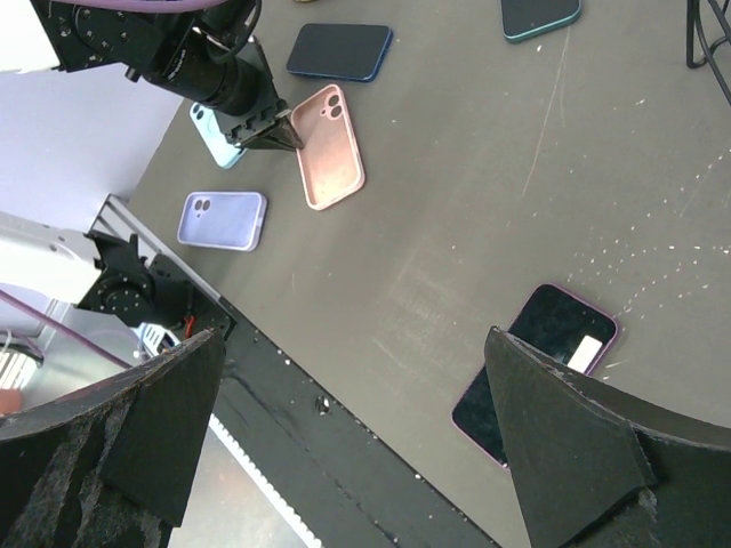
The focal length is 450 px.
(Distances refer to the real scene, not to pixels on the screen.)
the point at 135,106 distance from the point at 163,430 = 76 centimetres
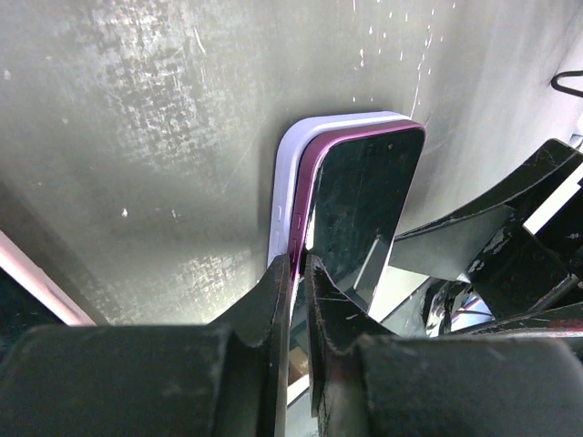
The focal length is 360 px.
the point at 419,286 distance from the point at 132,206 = 28 centimetres
